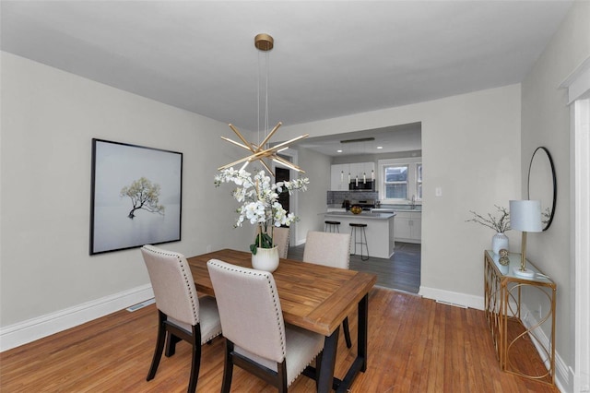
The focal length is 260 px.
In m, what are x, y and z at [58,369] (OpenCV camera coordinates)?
(-1.77, 1.30, 1.91)

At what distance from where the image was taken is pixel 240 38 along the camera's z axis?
1.92m

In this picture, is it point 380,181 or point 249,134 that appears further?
point 380,181

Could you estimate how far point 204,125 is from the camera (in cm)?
389

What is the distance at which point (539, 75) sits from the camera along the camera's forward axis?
2.21 meters

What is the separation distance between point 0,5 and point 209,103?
1885mm

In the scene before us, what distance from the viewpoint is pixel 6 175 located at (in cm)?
215

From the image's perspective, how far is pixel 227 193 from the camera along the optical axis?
14.1 feet

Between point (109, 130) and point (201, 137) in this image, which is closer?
point (109, 130)

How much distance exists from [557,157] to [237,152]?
12.8 feet

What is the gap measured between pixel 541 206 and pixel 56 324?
4.47 metres

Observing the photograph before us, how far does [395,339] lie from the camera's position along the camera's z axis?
7.52 ft

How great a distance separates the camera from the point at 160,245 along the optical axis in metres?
3.30

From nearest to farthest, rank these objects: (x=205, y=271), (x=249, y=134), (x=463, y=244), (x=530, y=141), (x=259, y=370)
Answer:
(x=259, y=370)
(x=205, y=271)
(x=530, y=141)
(x=463, y=244)
(x=249, y=134)

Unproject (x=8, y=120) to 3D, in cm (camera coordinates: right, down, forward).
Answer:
(-242, -64, 216)

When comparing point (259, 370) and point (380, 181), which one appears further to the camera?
point (380, 181)

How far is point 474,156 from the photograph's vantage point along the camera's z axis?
295 cm

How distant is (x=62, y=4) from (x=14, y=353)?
8.77 feet

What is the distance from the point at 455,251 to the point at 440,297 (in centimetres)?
60

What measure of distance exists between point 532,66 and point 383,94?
131 centimetres

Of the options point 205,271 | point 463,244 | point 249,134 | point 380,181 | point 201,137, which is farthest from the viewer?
point 380,181

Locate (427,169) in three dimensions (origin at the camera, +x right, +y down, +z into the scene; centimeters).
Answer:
(167, -34, 322)

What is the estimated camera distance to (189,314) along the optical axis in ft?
5.18
